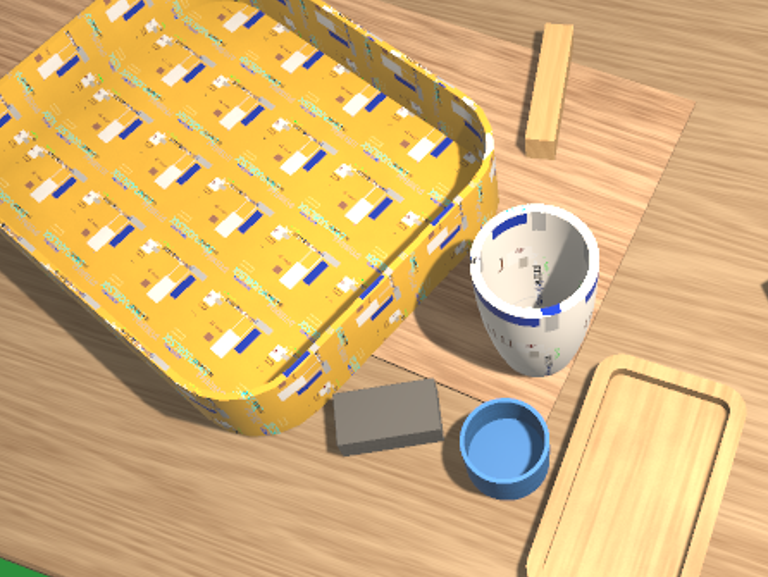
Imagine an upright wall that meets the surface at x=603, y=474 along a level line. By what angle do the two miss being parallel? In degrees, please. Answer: Approximately 90°.
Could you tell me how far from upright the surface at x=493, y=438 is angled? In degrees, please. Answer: Approximately 90°.
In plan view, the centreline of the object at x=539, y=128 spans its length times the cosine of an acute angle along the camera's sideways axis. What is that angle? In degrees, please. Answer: Approximately 78°.
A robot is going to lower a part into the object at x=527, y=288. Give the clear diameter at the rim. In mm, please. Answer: Approximately 48 mm.
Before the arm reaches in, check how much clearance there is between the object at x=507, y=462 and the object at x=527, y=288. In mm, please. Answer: Approximately 18 mm.
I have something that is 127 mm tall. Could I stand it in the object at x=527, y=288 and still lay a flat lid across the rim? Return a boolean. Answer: False
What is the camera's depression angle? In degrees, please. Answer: Approximately 61°.
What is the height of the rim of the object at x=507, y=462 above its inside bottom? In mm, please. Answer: Approximately 22 mm.
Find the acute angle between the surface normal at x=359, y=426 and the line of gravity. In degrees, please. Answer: Approximately 0°.
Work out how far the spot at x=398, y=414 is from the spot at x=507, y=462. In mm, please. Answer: Approximately 58 mm.
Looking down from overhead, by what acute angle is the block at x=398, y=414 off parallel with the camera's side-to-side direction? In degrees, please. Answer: Approximately 6°.
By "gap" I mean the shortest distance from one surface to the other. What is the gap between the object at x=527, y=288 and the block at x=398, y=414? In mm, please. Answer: Approximately 34 mm.
